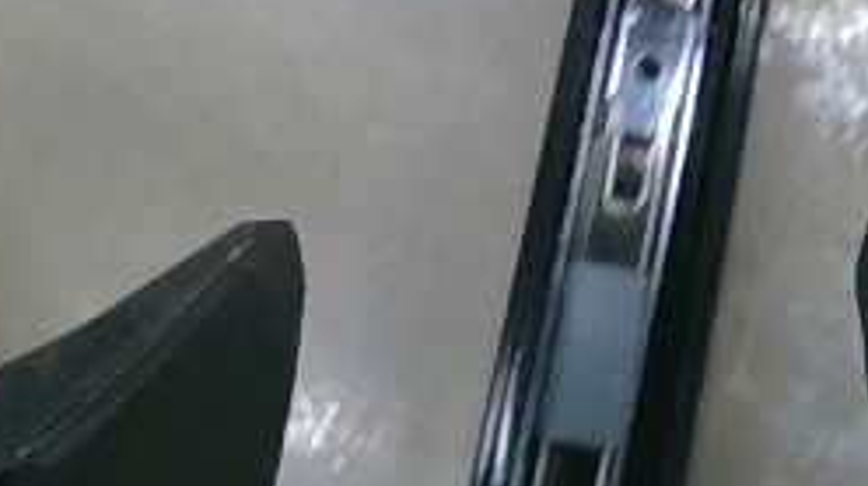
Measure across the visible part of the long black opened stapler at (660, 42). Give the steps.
True span ≈ 3.0 cm
Opposite edges: (568, 26), (753, 60)
Apparent span = √((753 - 568)² + (60 - 26)²) = 188 px
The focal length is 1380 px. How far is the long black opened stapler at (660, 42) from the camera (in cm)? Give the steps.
Depth = focal length × true span / apparent span = 1380 × 3.0 / 188 = 22.0 cm
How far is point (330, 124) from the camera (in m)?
0.24
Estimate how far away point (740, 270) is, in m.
0.23
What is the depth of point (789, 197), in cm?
23.1
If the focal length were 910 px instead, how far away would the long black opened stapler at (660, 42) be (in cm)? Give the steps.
Depth = focal length × true span / apparent span = 910 × 3.0 / 188 = 14.5 cm
